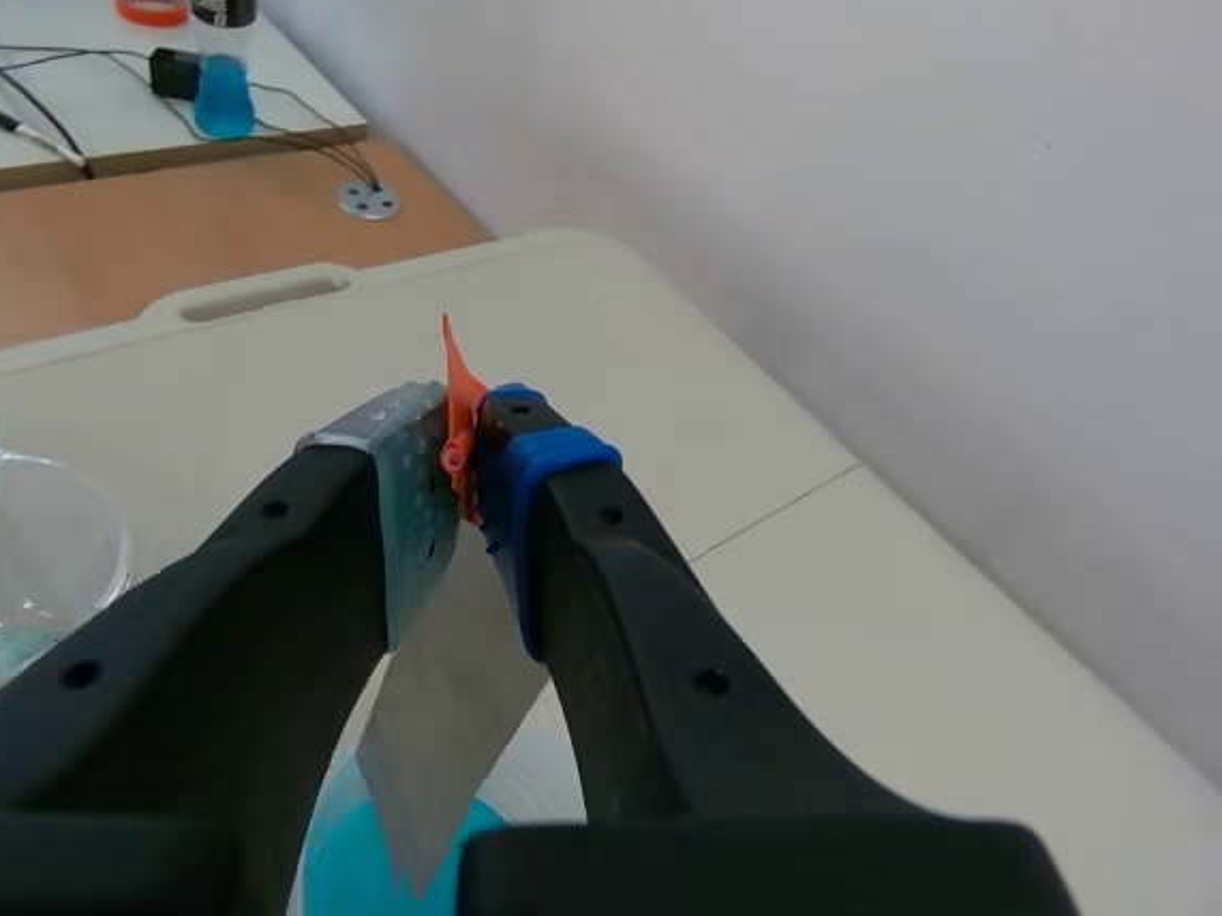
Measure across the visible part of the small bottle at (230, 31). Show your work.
True size ≈ 5.7 cm
Edges: (197, 31), (251, 31)
Size in the image = 251 - 197 = 54 px
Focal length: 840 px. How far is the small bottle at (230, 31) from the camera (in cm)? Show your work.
Distance from the camera = focal length × true size / size in the image = 840 × 5.7 / 54 = 88.7 cm
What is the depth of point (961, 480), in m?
0.623
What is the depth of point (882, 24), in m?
0.567
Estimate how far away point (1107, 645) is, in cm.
57.3
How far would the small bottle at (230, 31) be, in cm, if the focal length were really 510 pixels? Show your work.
Distance from the camera = focal length × true size / size in the image = 510 × 5.7 / 54 = 53.8 cm
